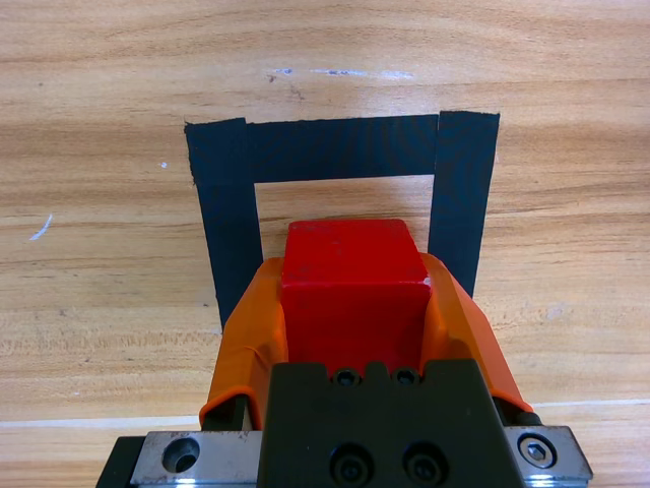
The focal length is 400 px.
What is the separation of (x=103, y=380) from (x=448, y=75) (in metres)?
0.184

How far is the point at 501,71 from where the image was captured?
0.124m

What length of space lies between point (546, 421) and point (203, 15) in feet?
0.724

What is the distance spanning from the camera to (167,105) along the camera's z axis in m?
0.127

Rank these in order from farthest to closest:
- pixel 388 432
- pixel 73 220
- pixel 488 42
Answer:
1. pixel 73 220
2. pixel 488 42
3. pixel 388 432

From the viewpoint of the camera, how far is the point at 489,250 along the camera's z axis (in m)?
0.150

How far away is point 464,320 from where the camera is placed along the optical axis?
0.100 metres

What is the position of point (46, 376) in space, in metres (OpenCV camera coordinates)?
(-0.122, 0.057, 0.174)

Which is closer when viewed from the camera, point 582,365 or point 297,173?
point 297,173

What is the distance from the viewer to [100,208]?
14.2 cm

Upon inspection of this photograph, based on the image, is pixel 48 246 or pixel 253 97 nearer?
pixel 253 97

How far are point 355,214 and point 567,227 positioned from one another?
7.9 centimetres

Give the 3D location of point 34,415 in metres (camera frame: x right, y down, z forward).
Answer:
(-0.135, 0.078, 0.183)

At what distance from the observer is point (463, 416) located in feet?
0.219

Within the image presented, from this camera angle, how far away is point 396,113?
129 millimetres

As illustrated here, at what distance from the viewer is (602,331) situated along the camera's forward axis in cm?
16.7

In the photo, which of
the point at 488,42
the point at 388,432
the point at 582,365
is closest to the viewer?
the point at 388,432

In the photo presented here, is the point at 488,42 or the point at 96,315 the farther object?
the point at 96,315

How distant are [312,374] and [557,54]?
12.1 cm

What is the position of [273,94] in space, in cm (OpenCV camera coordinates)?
(-1.6, -4.8, 12.6)

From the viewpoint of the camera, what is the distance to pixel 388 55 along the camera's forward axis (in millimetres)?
122

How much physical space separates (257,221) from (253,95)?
0.140 feet

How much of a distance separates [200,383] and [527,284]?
144 mm
